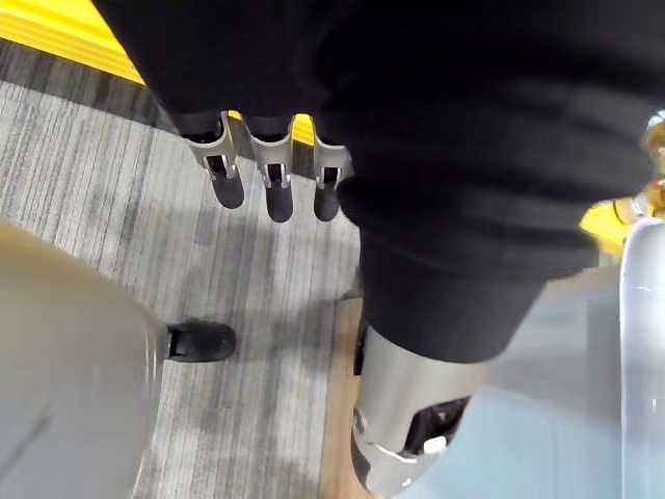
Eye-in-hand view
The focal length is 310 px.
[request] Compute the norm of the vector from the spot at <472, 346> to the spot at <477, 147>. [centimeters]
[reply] Roughly 4.6 centimeters in a straight line.
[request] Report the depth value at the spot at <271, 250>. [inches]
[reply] Around 24.3 inches.
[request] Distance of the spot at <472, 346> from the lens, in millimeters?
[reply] Roughly 74 millimeters.
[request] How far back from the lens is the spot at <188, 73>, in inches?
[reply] Depth: 2.6 inches.
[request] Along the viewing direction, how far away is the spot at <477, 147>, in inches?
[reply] I'd say 2.0 inches.
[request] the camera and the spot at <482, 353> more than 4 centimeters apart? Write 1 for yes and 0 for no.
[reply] 1
